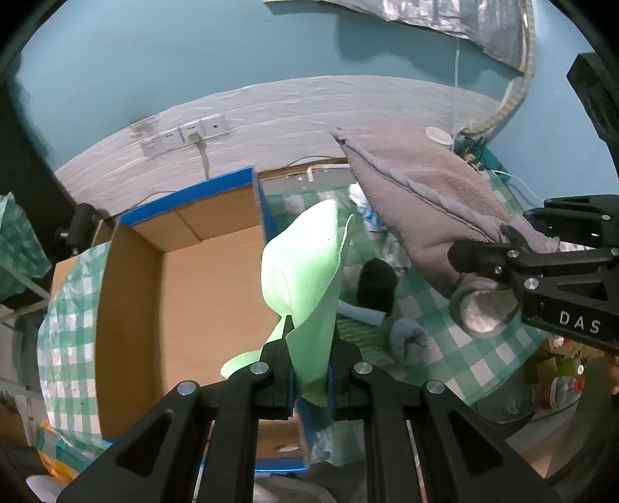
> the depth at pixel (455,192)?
12.7 centimeters
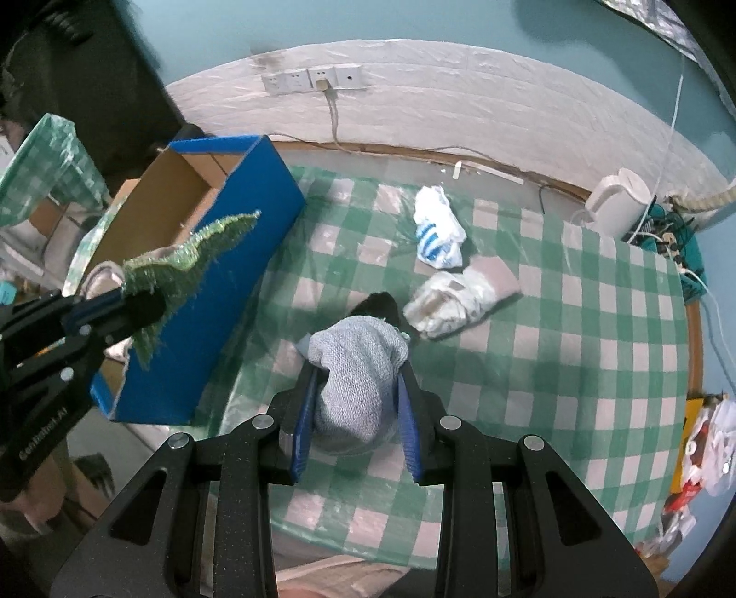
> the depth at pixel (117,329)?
9.7 centimeters
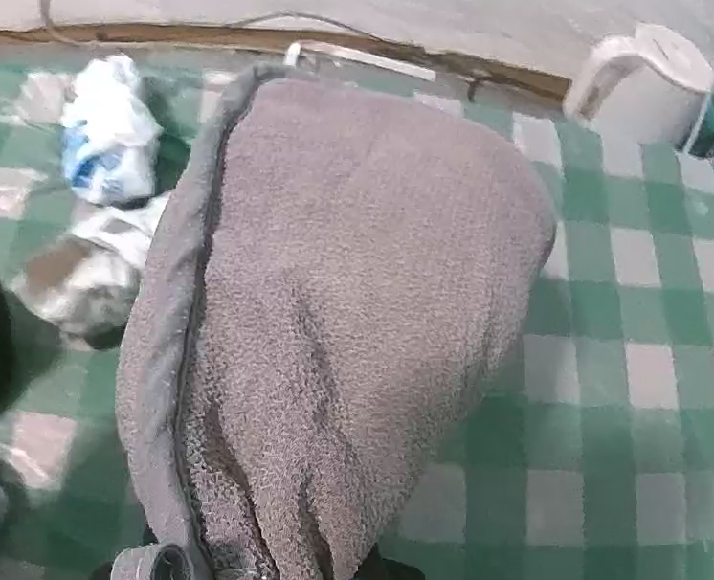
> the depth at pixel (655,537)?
24.6 centimeters
